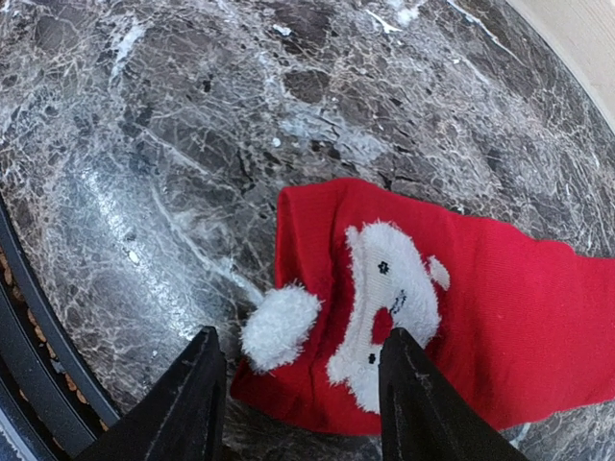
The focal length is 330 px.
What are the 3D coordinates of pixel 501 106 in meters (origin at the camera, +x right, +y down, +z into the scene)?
(0.094, -0.058, 0.125)

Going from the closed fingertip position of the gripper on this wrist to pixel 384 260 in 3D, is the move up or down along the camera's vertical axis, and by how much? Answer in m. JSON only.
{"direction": "up", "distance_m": 0.021}

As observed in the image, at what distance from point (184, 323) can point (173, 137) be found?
0.07 meters

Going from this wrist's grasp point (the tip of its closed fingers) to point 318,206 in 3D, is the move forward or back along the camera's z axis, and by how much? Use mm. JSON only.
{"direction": "forward", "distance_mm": 19}

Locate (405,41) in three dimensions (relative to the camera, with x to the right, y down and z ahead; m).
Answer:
(0.047, -0.083, 0.123)

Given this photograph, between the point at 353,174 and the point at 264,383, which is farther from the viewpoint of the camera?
the point at 353,174

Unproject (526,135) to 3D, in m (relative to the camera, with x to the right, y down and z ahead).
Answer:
(0.108, -0.045, 0.125)

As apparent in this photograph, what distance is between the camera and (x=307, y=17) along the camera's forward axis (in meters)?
0.12

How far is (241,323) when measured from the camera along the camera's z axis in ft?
0.35

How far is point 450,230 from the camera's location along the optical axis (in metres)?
0.11

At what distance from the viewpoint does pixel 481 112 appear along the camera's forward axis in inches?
4.86

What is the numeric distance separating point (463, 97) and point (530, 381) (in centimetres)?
12.3

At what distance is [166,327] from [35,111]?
10.9 centimetres

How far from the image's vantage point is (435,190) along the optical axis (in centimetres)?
11.7

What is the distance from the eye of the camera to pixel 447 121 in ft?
0.40

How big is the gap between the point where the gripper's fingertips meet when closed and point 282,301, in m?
0.01

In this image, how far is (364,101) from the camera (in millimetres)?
118

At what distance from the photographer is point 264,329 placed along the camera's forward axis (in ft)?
0.27

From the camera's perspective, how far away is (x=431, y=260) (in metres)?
0.10

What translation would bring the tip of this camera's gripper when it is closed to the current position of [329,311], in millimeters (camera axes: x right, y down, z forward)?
(8, -6, 14)

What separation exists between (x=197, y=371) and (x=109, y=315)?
61mm

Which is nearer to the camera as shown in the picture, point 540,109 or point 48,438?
point 48,438

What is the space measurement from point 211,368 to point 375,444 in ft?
0.26

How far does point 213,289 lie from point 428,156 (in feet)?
0.30
